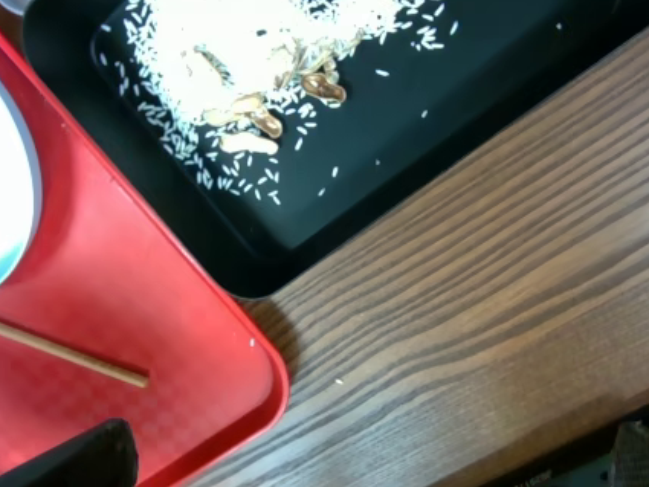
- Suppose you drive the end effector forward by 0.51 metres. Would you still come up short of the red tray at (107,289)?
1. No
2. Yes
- 1.
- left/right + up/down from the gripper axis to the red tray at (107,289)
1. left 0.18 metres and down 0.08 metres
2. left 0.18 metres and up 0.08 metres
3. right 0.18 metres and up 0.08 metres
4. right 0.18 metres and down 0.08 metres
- 1.
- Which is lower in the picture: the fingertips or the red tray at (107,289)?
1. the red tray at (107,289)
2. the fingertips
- 2.
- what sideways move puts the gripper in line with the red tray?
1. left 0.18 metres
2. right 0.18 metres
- 1.
